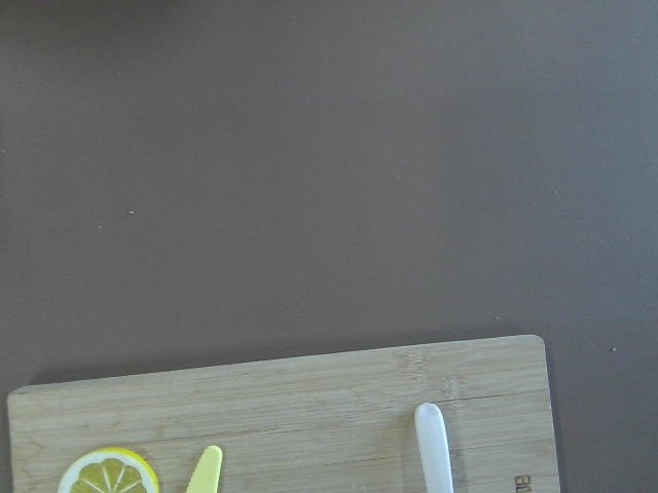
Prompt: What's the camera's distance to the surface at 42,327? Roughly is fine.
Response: 12 inches

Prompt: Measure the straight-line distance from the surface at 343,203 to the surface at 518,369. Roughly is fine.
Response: 6 inches

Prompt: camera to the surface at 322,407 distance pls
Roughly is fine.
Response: 12 inches

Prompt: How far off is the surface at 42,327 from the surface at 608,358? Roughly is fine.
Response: 15 inches

